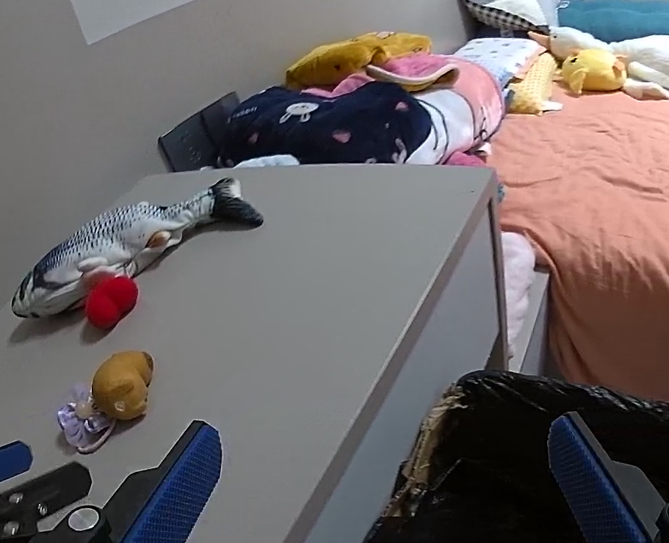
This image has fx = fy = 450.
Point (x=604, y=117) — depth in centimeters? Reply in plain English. About 96.6 centimeters from the camera.
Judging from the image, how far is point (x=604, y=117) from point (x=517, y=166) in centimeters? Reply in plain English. ~37.8 centimeters
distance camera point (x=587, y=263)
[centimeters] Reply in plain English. The camera is 64.1 centimeters from point (x=587, y=263).
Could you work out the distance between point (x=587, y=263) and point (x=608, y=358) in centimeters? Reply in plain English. It's about 18.4 centimeters.
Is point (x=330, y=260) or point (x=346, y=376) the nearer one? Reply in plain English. Point (x=346, y=376), by the look of it.
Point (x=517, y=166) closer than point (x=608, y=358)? No.
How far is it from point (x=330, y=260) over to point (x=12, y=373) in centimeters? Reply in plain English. ~31.1 centimeters
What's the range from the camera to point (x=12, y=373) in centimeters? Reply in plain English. Around 32.8 centimeters.
